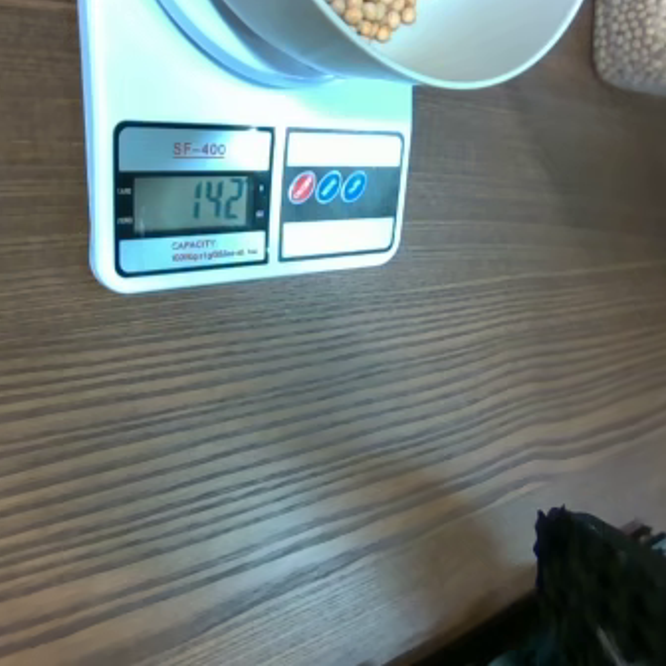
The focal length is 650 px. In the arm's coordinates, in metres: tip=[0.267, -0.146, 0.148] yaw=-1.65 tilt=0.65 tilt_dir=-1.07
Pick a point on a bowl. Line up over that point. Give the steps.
Bowl: at (498, 12)
Spot straight below the gripper: (11, 355)
Gap right in the image ≈ 0.157 m
Gap up in the image ≈ 0.127 m
Image right, in the arm's axes = (cos(yaw), sin(yaw)) = (cos(-1.65), sin(-1.65)) = (-0.079, -0.997)
Image up, in the arm's axes = (-sin(yaw), cos(yaw)) = (0.997, -0.079)
Move = gap right × image right + gap up × image up = 0.157 × (-0.079, -0.997) + 0.127 × (0.997, -0.079) = (0.114, -0.167) m
Goal = tip + move = (0.267, -0.146) + (0.114, -0.167) = (0.381, -0.313) m
Distance to move = √(0.114² + (-0.167)²) = 0.202 m
Lined up before moving (within 0.02 m)? 0.202 ≥ 0.02, so no
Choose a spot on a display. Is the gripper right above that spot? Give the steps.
Display: at (181, 201)
Spot straight below the gripper: (11, 355)
Gap right in the image ≈ 0.059 m
Gap up in the image ≈ 0.057 m
Image right, in the arm's axes = (cos(yaw), sin(yaw)) = (cos(-1.65), sin(-1.65)) = (-0.079, -0.997)
Image up, in the arm's axes = (-sin(yaw), cos(yaw)) = (0.997, -0.079)
Move = gap right × image right + gap up × image up = 0.059 × (-0.079, -0.997) + 0.057 × (0.997, -0.079) = (0.052, -0.063) m
Goal = tip + move = (0.267, -0.146) + (0.052, -0.063) = (0.319, -0.209) m
Distance to move = √(0.052² + (-0.063)²) = 0.082 m
Lined up (within 0.02 m)? 0.082 ≥ 0.02, so no
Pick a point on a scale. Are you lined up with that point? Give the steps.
Scale: at (246, 149)
Spot straight below the gripper: (11, 355)
Gap right in the image ≈ 0.085 m
Gap up in the image ≈ 0.077 m
Image right, in the arm's axes = (cos(yaw), sin(yaw)) = (cos(-1.65), sin(-1.65)) = (-0.079, -0.997)
Image up, in the arm's axes = (-sin(yaw), cos(yaw)) = (0.997, -0.079)
Move = gap right × image right + gap up × image up = 0.085 × (-0.079, -0.997) + 0.077 × (0.997, -0.079) = (0.070, -0.091) m
Goal = tip + move = (0.267, -0.146) + (0.070, -0.091) = (0.337, -0.237) m
Distance to move = √(0.070² + (-0.091)²) = 0.115 m
Lined up (within 0.02 m)? 0.115 ≥ 0.02, so no
